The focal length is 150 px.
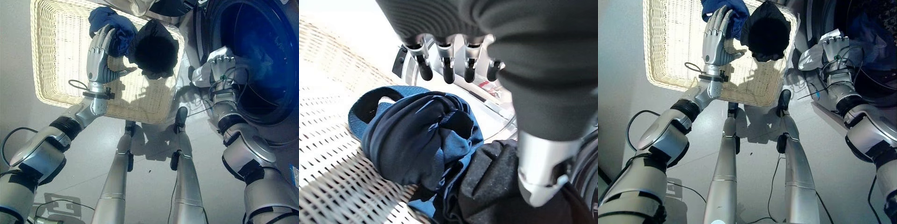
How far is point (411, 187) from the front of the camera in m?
0.159

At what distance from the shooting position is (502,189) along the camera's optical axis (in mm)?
112

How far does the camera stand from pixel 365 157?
151 millimetres

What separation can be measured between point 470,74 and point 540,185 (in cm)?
13.5

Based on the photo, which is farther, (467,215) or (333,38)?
(333,38)

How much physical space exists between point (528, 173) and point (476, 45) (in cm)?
11.6

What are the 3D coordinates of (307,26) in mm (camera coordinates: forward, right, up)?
(194, -195, 127)

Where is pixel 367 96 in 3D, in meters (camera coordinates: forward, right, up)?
(0.172, -0.098, 0.028)

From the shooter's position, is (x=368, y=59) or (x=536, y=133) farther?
(x=368, y=59)

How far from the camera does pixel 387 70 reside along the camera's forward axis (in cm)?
23.3

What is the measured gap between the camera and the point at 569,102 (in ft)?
0.165

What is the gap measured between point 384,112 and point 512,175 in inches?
5.02

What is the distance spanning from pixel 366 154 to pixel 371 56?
16.3 centimetres

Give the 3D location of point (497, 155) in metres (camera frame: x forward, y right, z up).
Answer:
(0.129, 0.041, -0.031)

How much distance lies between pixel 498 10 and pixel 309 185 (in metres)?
0.153

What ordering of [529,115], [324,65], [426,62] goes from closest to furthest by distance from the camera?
[529,115] < [426,62] < [324,65]

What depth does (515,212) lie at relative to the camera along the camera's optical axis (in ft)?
0.353

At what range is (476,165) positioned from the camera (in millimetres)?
126

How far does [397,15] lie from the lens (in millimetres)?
73

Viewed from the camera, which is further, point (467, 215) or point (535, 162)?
point (467, 215)

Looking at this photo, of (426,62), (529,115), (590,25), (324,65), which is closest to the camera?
(590,25)

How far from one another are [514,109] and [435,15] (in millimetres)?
57

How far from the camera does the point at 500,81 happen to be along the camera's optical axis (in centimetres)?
6.4
